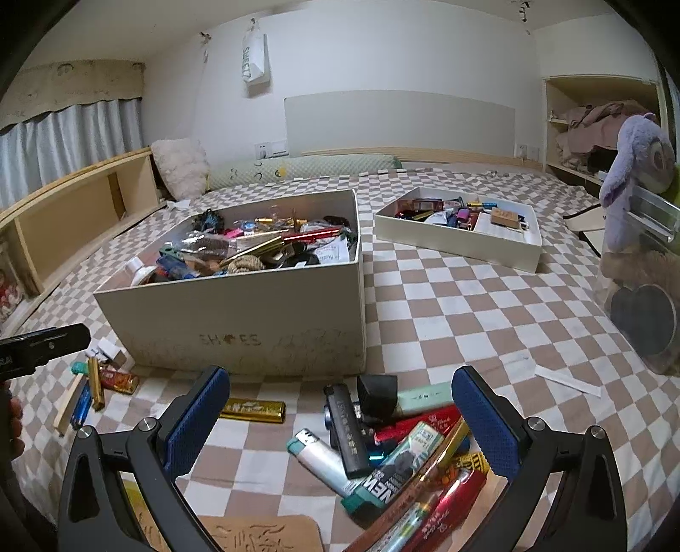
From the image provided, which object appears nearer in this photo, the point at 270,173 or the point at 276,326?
the point at 276,326

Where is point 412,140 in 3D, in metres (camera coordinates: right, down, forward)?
(0.328, -0.715, 1.056)

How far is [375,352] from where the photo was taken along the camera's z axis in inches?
10.16

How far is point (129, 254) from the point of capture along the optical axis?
55.8 cm

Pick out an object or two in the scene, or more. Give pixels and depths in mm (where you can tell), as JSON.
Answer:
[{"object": "gold bar", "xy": [253, 410], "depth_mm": 199}, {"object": "shallow white tray", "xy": [459, 242], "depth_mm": 404}, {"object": "purple plush toy", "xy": [618, 225]}, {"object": "white shoe box", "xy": [238, 336], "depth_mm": 215}]

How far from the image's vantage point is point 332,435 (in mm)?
179

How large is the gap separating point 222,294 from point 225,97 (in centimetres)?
130.7

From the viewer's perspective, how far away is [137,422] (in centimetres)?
18.2

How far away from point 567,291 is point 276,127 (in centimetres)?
126.5

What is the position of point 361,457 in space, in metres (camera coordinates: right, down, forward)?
(0.013, 0.111, 0.151)

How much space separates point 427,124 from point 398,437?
1278mm

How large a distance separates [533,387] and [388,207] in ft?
1.427

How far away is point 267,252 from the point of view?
0.849 feet

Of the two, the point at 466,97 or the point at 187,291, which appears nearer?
the point at 187,291

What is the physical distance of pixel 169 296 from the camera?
194mm

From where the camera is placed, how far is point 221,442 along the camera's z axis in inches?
6.99

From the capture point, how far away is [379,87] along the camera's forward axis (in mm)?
917

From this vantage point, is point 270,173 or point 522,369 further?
point 270,173
